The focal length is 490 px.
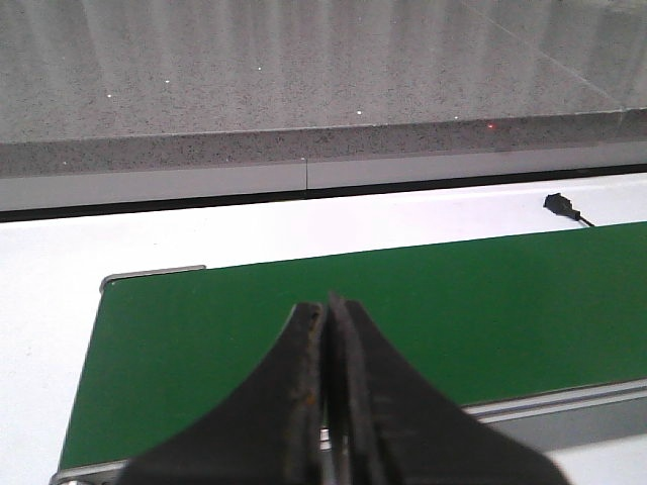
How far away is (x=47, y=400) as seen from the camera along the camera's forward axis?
1.240 ft

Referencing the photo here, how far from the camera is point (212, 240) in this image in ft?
1.75

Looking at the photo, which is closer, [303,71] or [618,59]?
[303,71]

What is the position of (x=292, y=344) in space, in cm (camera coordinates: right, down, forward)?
(-0.6, 2.4, 9.6)

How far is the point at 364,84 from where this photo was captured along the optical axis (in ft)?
2.12

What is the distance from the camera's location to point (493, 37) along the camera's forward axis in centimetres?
77.5

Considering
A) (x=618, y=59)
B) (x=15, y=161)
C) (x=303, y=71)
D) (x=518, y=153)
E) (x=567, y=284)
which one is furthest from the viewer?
(x=618, y=59)

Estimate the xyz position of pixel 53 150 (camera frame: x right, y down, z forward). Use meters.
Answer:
(-0.281, -0.072, 0.517)

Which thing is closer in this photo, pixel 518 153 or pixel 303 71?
pixel 518 153

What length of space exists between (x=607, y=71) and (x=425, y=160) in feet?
1.01

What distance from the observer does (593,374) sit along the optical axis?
1.046ft

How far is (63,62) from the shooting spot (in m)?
0.67

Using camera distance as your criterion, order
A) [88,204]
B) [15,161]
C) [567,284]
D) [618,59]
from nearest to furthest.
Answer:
[567,284] → [15,161] → [88,204] → [618,59]

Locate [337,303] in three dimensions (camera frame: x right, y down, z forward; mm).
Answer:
(3, 20, 118)

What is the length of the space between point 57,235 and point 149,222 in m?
0.10

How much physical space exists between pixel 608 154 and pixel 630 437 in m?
0.41

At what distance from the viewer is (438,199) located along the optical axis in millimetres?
601

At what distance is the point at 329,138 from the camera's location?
1.824 feet

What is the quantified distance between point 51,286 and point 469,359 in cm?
38.6

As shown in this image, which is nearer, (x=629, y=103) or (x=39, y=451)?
(x=39, y=451)

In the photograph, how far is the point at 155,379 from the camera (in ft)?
1.03

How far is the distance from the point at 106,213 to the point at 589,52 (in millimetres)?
712

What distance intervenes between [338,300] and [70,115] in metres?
0.54
